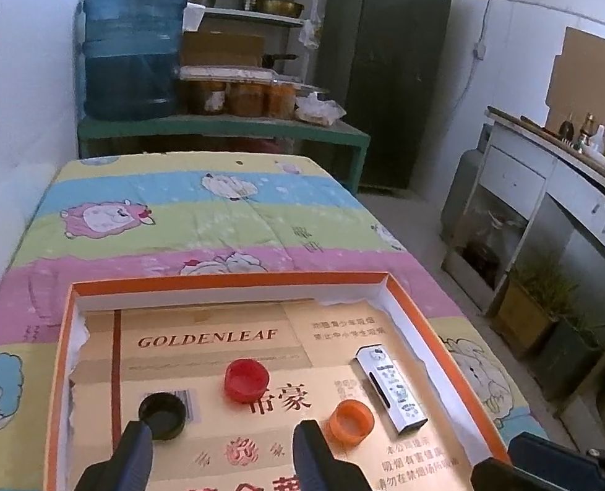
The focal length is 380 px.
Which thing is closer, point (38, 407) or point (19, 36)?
point (38, 407)

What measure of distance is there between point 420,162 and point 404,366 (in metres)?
2.324

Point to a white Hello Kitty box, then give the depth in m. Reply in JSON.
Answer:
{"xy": [391, 389], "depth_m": 0.269}

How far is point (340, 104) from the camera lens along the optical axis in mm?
1987

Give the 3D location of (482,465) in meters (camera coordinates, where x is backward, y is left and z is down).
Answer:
(-0.134, -0.085, 0.088)

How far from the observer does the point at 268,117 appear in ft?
3.496

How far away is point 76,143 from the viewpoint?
78.6 cm

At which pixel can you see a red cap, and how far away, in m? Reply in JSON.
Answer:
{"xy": [247, 379], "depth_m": 0.249}

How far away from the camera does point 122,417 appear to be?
202mm

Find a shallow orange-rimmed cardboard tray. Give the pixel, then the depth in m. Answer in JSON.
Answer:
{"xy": [230, 279], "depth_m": 0.321}

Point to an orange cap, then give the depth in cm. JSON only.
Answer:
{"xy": [350, 422], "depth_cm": 24.2}

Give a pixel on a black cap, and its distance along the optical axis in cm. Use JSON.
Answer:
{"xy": [162, 414], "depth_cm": 20.6}

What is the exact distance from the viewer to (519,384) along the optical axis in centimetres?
112.1

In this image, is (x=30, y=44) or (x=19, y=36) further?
(x=30, y=44)

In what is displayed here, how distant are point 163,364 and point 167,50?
891 millimetres

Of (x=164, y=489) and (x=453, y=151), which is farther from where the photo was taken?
(x=453, y=151)

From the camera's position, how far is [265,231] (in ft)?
1.531

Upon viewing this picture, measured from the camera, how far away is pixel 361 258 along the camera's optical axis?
1.523 ft

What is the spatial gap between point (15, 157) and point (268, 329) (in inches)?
14.96

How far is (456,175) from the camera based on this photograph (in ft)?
5.854

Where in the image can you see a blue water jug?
[130,54]

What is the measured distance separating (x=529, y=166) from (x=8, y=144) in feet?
4.762

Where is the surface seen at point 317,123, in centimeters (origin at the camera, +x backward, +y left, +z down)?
(-108.7, -5.6, -36.0)
